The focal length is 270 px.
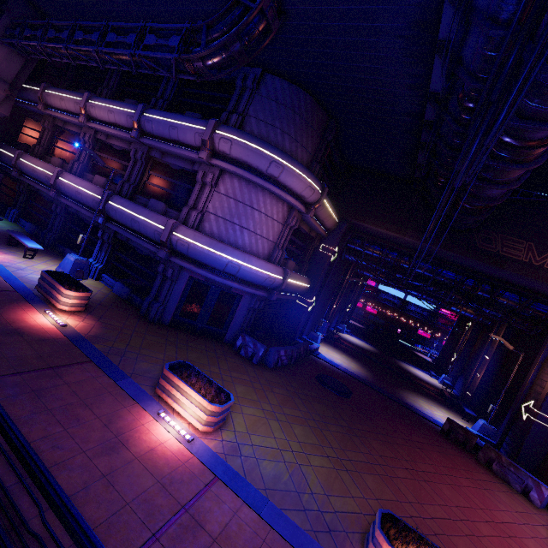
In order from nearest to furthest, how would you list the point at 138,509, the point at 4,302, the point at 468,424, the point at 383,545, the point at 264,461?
the point at 138,509
the point at 383,545
the point at 264,461
the point at 4,302
the point at 468,424

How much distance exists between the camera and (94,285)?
14023 millimetres

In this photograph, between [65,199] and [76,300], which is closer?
[76,300]

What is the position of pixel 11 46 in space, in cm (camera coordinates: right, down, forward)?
(-1535, -1330, 1603)

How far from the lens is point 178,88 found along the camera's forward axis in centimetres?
1446

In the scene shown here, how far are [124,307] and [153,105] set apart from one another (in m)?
10.6

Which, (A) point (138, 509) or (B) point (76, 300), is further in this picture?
(B) point (76, 300)

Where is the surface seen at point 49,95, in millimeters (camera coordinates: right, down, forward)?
(-14240, -11311, 17359)

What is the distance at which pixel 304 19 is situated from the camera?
9.17 m

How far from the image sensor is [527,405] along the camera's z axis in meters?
14.7

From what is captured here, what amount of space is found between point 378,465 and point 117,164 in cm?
1917

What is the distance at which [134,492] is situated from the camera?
5.04 metres

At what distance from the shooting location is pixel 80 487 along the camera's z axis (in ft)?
15.5

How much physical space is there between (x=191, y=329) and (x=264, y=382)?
4.53 metres

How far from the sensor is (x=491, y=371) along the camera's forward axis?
21.1 metres

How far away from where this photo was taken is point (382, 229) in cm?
1688

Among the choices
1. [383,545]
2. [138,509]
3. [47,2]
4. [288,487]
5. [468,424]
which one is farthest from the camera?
[468,424]

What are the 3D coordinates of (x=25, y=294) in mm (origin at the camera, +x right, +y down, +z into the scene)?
(-9270, 750, 10211)

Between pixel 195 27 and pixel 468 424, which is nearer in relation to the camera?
pixel 195 27

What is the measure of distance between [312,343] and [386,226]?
9602mm

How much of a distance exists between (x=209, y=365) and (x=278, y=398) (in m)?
3.05

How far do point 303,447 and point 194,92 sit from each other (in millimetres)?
16573

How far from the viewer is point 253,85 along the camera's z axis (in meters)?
12.2
